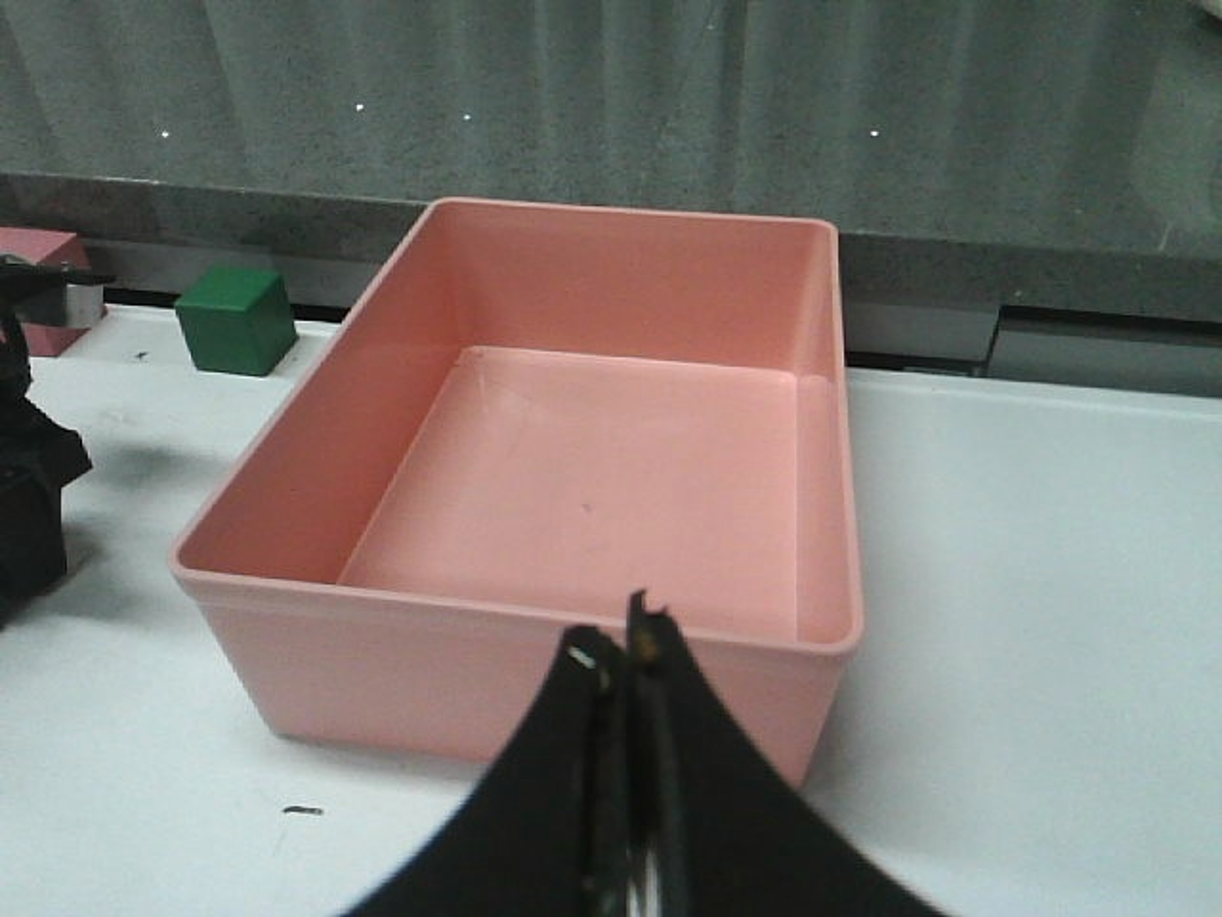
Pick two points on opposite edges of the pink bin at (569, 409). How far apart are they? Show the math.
Real size: about 23.8 cm
Endpoints: (241, 460), (850, 504)
Apparent size = sqrt((850 - 241)^2 + (504 - 460)^2) = 611 px
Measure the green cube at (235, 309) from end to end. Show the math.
Real size: about 6.7 cm
Endpoints: (235, 268), (235, 373)
Apparent size = 373 - 268 = 105 px
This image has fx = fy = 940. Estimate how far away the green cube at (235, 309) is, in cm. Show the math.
Distance = focal length * real size / apparent size = 940 * 6.7 / 105 = 60.0 cm
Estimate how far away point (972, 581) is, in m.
0.457
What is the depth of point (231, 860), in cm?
35.0
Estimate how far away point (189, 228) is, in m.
0.622
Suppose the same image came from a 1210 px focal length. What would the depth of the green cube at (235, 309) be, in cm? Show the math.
Distance = focal length * real size / apparent size = 1210 * 6.7 / 105 = 77.2 cm
